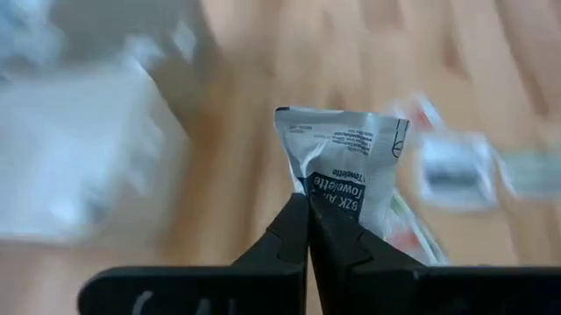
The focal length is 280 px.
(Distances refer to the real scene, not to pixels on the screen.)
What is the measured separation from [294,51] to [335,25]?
0.180ft

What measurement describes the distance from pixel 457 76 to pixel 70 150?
1.069 ft

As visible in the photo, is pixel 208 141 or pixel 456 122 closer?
pixel 456 122

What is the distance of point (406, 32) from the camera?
289mm

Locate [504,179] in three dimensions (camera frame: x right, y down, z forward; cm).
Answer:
(16.2, 1.5, 20.4)

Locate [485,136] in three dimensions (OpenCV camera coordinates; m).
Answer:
(0.161, -0.019, 0.222)

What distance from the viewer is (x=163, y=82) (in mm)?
253

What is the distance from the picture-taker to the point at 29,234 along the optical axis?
0.195 metres

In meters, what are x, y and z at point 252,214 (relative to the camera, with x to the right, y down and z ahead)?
(-0.025, 0.045, 0.231)

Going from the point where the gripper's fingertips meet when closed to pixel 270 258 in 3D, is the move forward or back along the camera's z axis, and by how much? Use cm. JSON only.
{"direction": "back", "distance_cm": 5.0}

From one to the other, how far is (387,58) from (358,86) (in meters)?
0.044

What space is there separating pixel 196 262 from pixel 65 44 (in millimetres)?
324

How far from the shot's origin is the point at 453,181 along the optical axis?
0.689ft

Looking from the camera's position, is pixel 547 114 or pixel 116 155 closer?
pixel 116 155

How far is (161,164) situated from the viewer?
0.812ft

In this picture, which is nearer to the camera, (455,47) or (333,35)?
(455,47)

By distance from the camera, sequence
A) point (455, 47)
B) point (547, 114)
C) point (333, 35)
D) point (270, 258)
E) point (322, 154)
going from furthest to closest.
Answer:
1. point (333, 35)
2. point (455, 47)
3. point (547, 114)
4. point (322, 154)
5. point (270, 258)

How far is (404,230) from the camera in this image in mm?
200

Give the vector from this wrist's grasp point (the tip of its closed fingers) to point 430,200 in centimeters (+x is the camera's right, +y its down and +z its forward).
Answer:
(9.9, 1.1, 9.8)

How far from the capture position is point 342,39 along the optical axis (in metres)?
0.301

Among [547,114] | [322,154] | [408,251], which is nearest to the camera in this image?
[322,154]

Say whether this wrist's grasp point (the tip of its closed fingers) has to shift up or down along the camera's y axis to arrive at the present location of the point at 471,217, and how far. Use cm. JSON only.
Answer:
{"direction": "down", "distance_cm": 2.1}

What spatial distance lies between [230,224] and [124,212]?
0.078 m

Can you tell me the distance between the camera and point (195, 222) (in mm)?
238

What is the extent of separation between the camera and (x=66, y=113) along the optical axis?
0.231 m

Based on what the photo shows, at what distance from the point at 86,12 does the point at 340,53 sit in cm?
32.1

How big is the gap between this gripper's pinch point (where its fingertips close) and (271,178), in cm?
13.5
